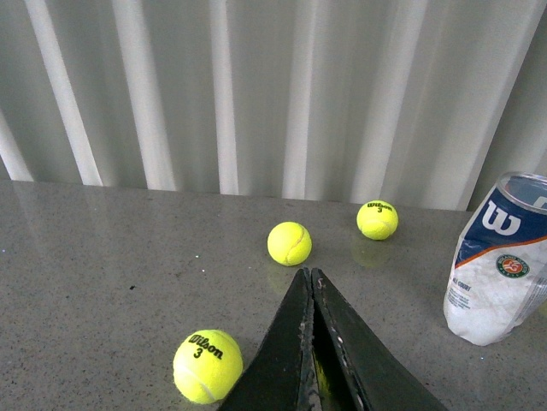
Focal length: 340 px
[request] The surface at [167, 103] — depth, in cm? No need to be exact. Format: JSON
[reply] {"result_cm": 62}
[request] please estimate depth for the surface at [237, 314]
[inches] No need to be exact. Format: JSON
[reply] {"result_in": 17}
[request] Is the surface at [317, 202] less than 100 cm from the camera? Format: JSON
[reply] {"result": true}
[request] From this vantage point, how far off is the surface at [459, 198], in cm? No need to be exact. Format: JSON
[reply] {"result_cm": 69}
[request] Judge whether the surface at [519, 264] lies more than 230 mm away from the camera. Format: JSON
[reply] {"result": true}
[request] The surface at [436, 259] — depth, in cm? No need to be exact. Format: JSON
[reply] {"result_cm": 56}
